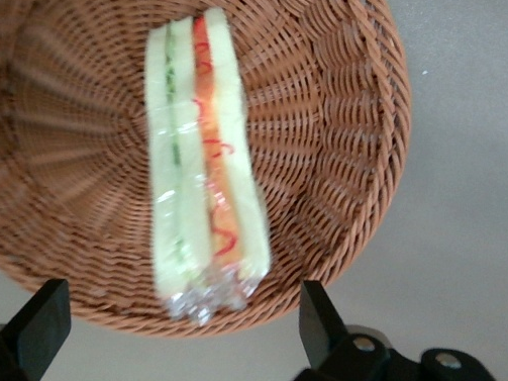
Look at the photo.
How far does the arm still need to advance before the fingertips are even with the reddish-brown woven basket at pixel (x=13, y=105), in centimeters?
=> Approximately 12 centimeters.
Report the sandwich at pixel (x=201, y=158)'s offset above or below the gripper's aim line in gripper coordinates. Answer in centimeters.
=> Up: 5 centimeters.
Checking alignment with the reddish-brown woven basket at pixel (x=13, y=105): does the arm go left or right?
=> Left.
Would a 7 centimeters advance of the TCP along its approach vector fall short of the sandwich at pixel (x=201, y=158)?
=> No.
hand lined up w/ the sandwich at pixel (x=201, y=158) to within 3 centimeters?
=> No.
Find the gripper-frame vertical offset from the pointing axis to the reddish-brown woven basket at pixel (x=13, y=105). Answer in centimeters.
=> Up: 7 centimeters.
